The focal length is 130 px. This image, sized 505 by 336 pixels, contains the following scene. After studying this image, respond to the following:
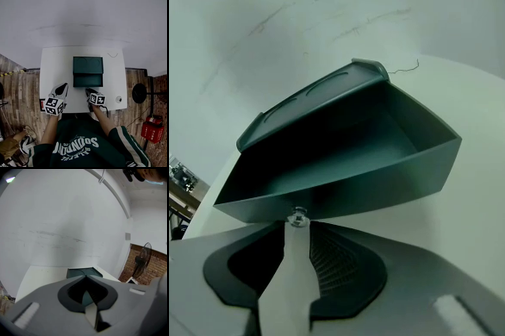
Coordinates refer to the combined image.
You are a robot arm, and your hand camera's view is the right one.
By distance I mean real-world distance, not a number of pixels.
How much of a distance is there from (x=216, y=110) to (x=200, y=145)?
27.9 cm

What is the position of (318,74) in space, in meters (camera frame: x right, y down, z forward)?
(-0.040, -0.281, 0.339)

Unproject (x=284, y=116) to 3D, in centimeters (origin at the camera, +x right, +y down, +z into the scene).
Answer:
(-7.9, -8.0, 18.0)

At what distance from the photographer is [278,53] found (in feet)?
0.89

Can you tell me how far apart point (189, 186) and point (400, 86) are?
595.4 cm

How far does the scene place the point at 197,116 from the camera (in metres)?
0.33

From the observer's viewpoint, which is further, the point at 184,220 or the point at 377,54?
the point at 184,220

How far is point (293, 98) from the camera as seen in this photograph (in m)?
0.23

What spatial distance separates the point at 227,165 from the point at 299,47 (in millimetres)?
473

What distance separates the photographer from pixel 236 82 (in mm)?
293

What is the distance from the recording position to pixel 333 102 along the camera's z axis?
15.1 cm

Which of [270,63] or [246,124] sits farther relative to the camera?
[246,124]

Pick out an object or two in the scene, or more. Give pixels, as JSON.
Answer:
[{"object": "small shiny knob", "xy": [296, 218]}, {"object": "drawer", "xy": [364, 185]}]

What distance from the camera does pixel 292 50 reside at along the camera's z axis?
0.901ft

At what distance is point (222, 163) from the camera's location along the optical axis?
534 millimetres

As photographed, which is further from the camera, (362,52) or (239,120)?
(239,120)

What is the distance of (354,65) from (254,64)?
0.31 m

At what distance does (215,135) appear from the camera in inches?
16.26
